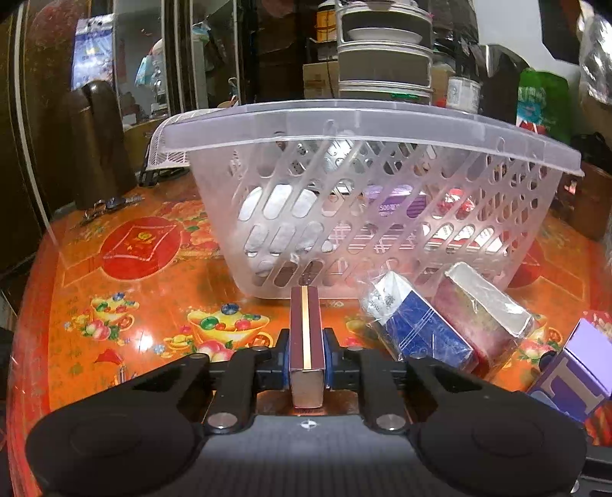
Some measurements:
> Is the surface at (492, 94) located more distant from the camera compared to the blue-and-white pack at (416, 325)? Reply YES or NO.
YES
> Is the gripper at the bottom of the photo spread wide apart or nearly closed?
The gripper is nearly closed, with its jaws around a slim box-like object.
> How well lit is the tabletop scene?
Brightly lit, with some glare
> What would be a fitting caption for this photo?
A black gripper holds a slim dark object in front of a plastic basket on a fruit-patterned tabletop.
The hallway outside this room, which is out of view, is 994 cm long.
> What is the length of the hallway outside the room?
994 cm
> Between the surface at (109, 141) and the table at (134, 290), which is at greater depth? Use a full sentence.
Between the table at (134, 290) and the surface at (109, 141), the one that lies farther from the camera is the surface at (109, 141).
